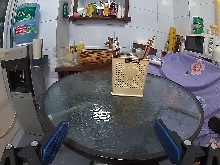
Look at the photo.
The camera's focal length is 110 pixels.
Question: Width across the cream utensil holder near [130, 78], please.
Answer: 131 millimeters

Question: Seen from the camera, which is farther off, the microwave near [198, 45] or the cream utensil holder near [130, 78]?
Answer: the microwave

Question: Okay, the pale spoon near [140, 53] versus the woven basket near [96, 56]: which one's closer to the camera?
Answer: the pale spoon

